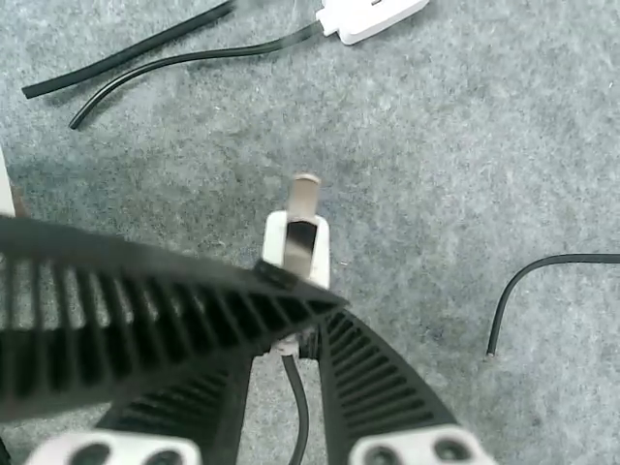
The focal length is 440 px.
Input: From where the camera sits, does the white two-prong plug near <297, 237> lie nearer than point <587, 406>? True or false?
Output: true
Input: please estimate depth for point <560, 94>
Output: That's 24.3 cm.
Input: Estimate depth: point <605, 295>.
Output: Looks like 25.2 cm.
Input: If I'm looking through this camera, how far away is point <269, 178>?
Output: I'd estimate 21.7 cm.
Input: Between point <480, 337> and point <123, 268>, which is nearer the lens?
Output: Point <123, 268> is nearer.
